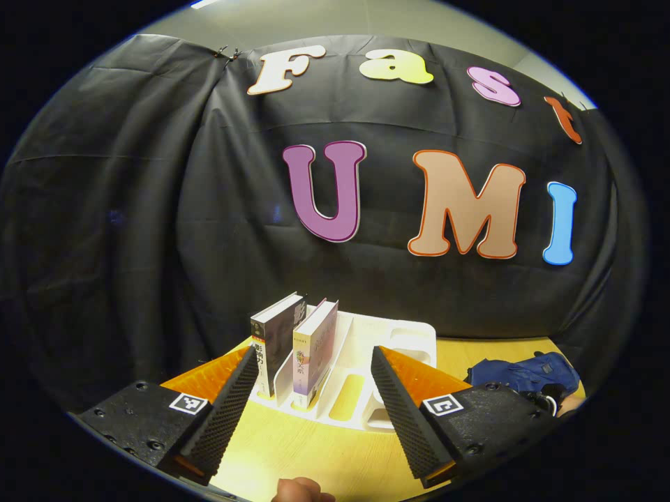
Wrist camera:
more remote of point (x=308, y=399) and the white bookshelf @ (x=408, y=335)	white bookshelf @ (x=408, y=335)
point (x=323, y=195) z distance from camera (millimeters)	623
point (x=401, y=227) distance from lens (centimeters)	58
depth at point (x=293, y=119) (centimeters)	61
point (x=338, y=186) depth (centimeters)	60
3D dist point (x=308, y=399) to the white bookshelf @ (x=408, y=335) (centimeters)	26
